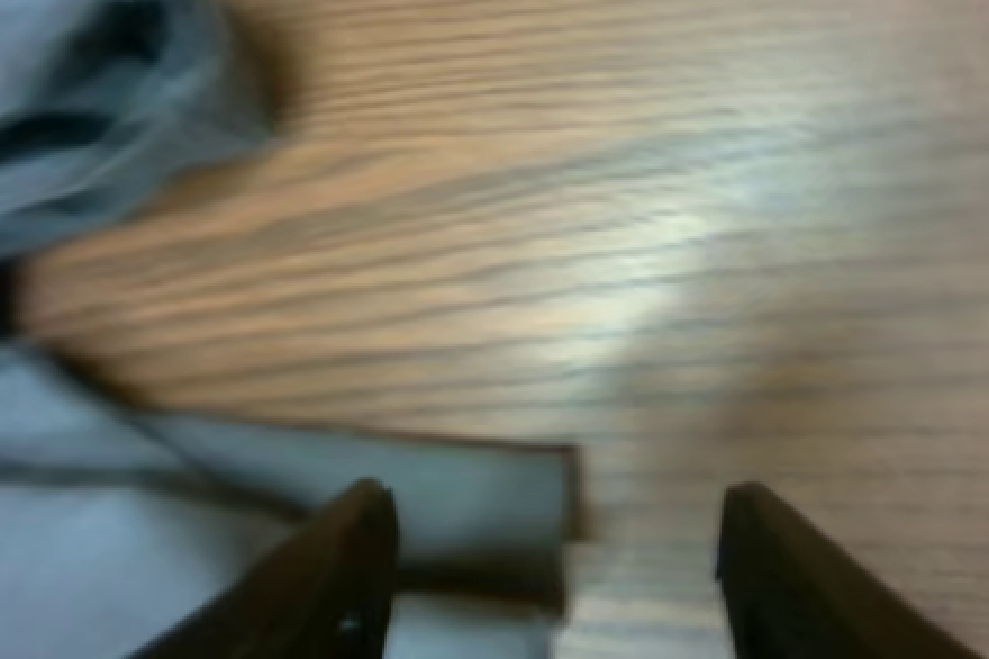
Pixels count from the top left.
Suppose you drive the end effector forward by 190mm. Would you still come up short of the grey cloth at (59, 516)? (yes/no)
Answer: no
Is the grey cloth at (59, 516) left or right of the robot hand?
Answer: left
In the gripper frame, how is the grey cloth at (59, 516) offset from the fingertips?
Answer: left by 145mm, down by 87mm, forward by 87mm
